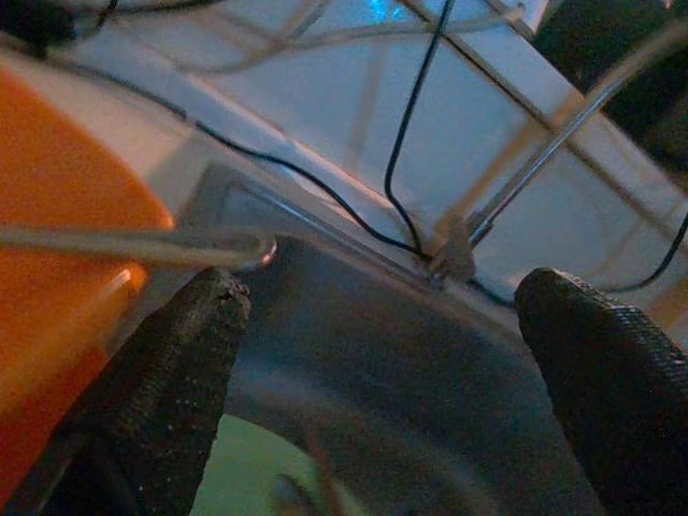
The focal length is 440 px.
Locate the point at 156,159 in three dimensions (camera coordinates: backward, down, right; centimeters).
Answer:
(-31.5, -7.5, -14.1)

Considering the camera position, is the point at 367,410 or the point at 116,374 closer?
the point at 116,374

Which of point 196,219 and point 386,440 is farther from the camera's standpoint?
point 386,440

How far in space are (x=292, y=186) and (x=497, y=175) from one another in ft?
0.74

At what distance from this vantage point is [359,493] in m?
0.42

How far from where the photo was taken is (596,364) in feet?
0.24

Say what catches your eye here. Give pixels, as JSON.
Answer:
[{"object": "metal utensil", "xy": [129, 244]}]

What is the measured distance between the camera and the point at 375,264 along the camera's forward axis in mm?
429

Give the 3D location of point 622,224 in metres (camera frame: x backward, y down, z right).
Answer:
(-0.545, -0.048, 0.350)

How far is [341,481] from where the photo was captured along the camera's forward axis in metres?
0.42

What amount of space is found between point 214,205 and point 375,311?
204 mm

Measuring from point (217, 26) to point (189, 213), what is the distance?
200 millimetres

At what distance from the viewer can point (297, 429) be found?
17.08 inches

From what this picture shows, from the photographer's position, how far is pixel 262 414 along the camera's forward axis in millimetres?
416

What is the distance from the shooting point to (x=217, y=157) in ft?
1.22

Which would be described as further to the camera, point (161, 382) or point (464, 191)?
point (464, 191)

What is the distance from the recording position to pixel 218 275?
0.10 metres

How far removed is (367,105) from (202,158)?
0.17m
